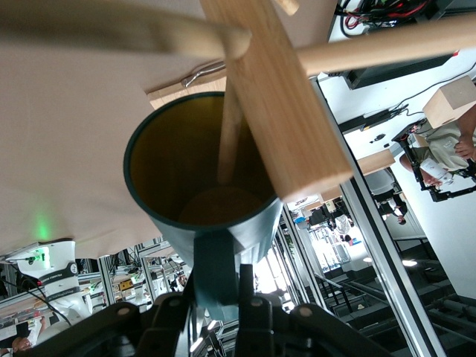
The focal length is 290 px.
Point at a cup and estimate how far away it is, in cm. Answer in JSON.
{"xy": [220, 227], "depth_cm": 11.7}
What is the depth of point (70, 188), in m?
0.702
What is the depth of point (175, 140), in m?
0.169
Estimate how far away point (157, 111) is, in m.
0.152
